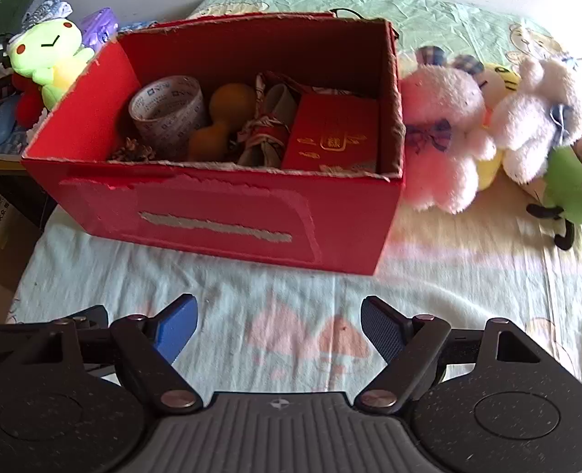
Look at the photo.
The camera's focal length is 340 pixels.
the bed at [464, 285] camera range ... 247 mm
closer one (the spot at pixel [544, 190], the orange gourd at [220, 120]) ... the spot at pixel [544, 190]
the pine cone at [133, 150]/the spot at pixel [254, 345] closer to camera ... the spot at pixel [254, 345]
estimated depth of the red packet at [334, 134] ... 288 mm
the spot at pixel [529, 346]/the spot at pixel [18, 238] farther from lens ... the spot at pixel [18, 238]
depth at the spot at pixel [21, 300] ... 284 mm
